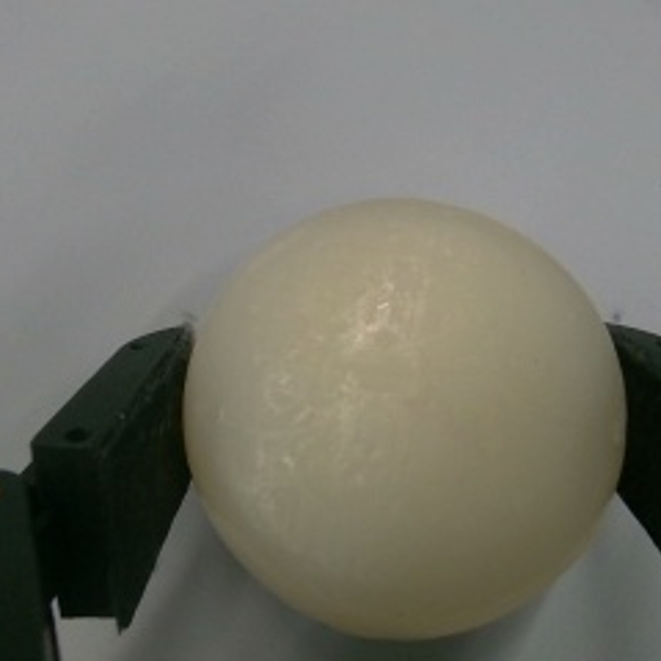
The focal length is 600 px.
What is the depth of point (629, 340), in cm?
9.0
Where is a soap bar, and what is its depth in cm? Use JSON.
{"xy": [403, 395], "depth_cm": 7.2}
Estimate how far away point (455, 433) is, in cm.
7.1
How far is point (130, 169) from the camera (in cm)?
13.9
